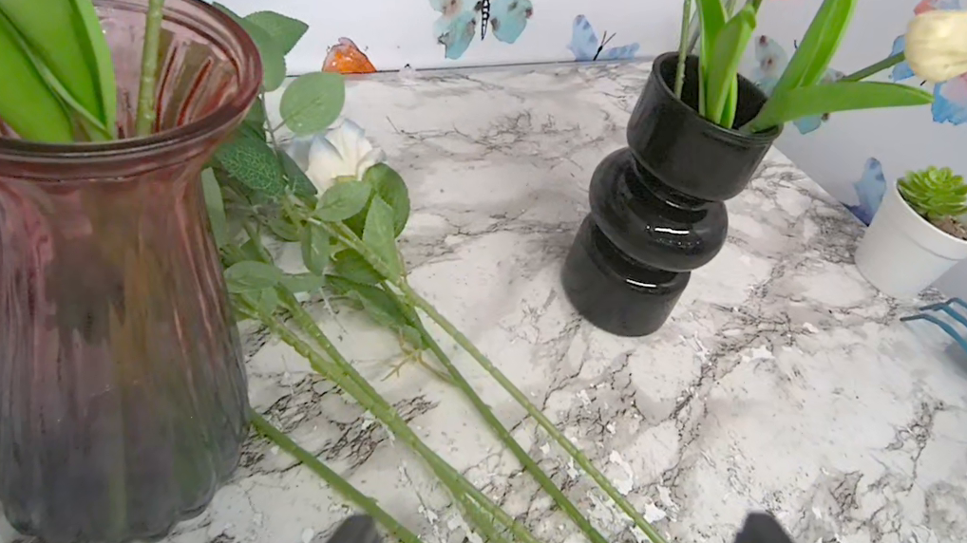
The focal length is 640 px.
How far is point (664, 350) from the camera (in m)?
0.485
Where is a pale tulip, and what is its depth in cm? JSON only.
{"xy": [953, 41], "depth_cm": 30.6}
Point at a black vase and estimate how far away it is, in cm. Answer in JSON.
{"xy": [655, 227], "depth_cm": 43.0}
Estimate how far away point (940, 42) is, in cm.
30.9
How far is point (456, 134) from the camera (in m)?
0.604
